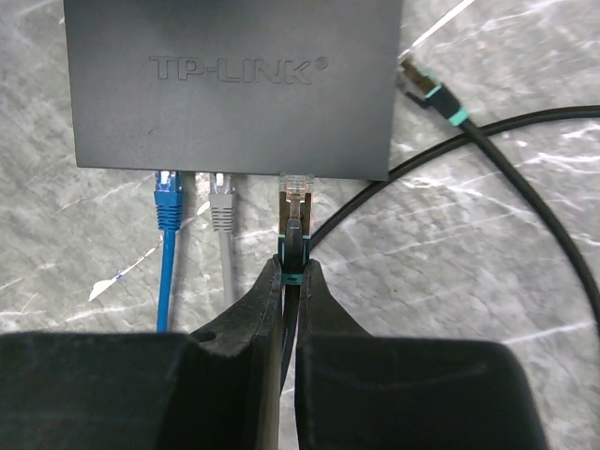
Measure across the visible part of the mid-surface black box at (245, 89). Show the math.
Real span ≈ 15.7 cm
Edge pixels: (71, 89), (394, 89)
Span in pixels = 394 − 71 = 323 px
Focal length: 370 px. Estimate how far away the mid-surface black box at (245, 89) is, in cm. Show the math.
Distance from the camera = focal length × real span / span in pixels = 370 × 15.7 / 323 = 18.0 cm
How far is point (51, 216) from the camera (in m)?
0.22
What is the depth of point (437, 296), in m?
0.22
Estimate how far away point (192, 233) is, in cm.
21.9
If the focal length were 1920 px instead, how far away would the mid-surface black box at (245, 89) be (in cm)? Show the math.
Distance from the camera = focal length × real span / span in pixels = 1920 × 15.7 / 323 = 93.3 cm
